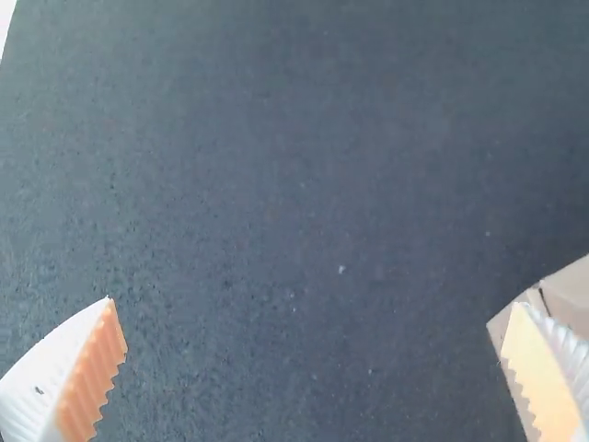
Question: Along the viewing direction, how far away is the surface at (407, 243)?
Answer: Close to 30.7 centimeters.

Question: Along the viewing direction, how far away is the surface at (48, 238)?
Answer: Close to 33.6 centimeters.

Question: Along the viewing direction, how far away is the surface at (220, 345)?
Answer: Close to 29.8 centimeters.

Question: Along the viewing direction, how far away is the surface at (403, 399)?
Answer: Close to 27.6 centimeters.

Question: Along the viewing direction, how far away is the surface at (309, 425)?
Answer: Close to 27.6 centimeters.

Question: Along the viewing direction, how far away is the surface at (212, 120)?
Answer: Close to 35.0 centimeters.

